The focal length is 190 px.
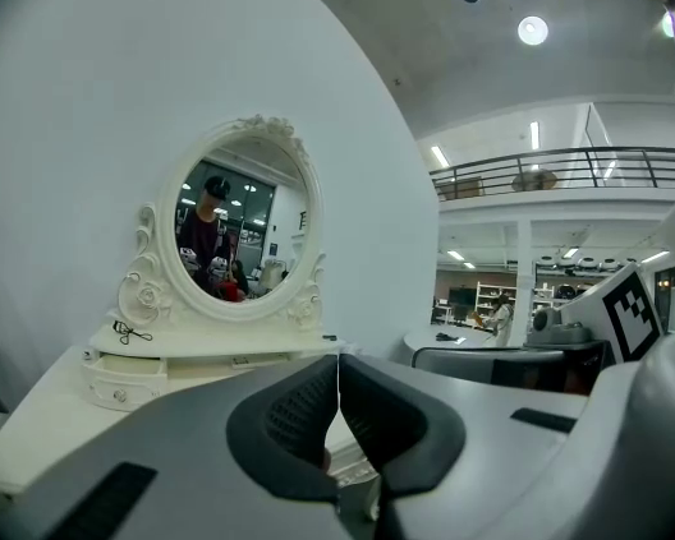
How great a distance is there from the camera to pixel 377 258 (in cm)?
107.5

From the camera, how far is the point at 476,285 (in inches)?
203.25

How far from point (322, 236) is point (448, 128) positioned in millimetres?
5196

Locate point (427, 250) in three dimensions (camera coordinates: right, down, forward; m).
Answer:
(0.814, -0.170, 1.654)

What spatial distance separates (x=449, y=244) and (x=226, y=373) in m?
5.768

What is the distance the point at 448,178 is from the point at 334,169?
3.951 meters

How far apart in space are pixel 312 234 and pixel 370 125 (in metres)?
0.831

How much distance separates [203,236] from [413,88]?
584.3cm

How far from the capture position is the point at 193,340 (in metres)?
0.446

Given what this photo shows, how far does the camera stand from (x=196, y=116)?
1.364 ft

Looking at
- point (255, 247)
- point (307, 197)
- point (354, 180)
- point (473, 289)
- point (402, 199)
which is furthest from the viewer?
point (473, 289)

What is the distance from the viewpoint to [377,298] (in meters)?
1.098

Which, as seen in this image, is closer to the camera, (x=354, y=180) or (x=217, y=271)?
(x=217, y=271)

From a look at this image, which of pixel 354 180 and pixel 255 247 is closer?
pixel 255 247

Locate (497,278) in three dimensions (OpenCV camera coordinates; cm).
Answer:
(469.1, 29.9, 474.5)

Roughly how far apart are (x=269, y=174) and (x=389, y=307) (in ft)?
3.253

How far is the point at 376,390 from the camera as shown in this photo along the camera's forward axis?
0.244ft

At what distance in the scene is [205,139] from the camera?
1.442 feet

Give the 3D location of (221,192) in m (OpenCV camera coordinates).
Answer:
(-0.369, -0.246, 0.537)

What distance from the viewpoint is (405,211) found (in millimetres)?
1326

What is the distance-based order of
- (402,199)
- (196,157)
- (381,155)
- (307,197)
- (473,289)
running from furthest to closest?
(473,289) > (402,199) > (381,155) > (307,197) > (196,157)

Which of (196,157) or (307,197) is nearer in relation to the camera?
(196,157)

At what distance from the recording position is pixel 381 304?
3.716 feet
